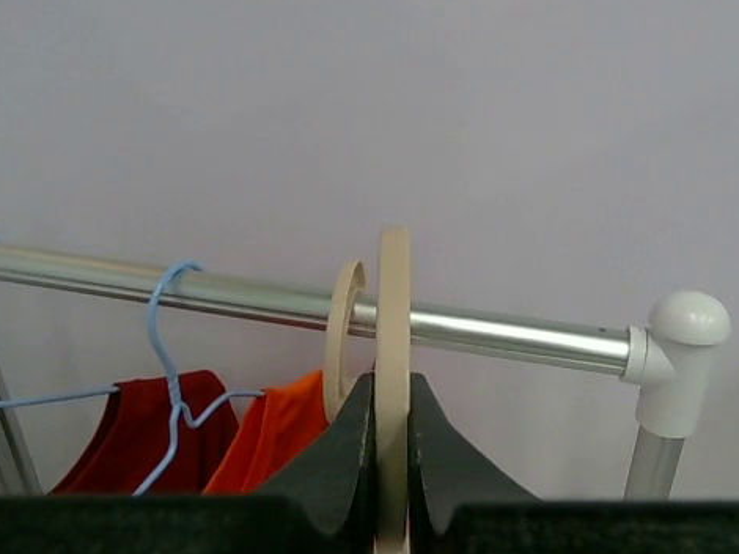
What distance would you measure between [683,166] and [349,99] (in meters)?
0.251

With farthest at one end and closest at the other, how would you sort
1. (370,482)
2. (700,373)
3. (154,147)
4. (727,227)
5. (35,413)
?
1. (35,413)
2. (154,147)
3. (727,227)
4. (700,373)
5. (370,482)

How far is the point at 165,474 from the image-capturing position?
50.5 cm

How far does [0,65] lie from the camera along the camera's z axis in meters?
0.524

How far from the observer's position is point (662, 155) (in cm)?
44.0

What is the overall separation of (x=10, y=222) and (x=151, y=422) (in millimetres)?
252

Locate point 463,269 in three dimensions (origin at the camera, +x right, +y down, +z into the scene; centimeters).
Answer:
(7.8, -0.5, 50.8)

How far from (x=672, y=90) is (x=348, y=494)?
1.432ft

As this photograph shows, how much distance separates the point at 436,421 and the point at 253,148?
0.430 metres

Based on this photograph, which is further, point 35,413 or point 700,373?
point 35,413

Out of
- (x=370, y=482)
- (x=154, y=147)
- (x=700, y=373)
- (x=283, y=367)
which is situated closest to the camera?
(x=370, y=482)

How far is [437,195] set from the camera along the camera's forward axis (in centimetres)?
48.7

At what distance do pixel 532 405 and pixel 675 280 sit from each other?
0.539 feet

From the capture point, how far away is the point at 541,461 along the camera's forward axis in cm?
56.9

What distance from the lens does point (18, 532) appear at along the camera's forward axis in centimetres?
3.3

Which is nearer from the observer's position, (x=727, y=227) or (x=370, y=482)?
(x=370, y=482)

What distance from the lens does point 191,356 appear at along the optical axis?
1.983 feet

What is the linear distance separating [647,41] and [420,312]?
0.907 ft

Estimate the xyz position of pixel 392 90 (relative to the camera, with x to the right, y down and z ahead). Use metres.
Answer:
(0.017, -0.138, 0.464)

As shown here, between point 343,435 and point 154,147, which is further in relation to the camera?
point 154,147

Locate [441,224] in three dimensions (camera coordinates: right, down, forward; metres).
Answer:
(0.058, -0.042, 0.496)

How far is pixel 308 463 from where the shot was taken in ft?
0.292

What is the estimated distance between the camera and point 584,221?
471 mm
